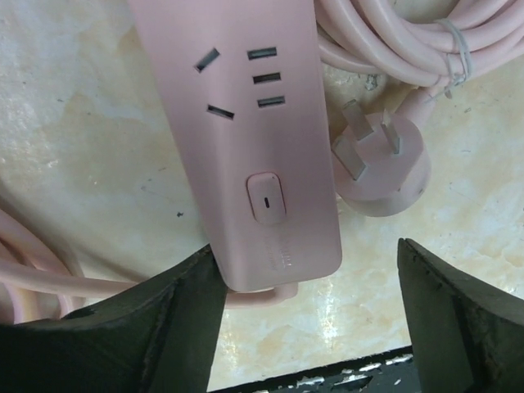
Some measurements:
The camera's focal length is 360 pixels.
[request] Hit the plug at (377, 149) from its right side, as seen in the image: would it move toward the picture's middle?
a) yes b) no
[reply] a
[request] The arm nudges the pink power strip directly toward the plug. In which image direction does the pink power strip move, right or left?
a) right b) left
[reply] a
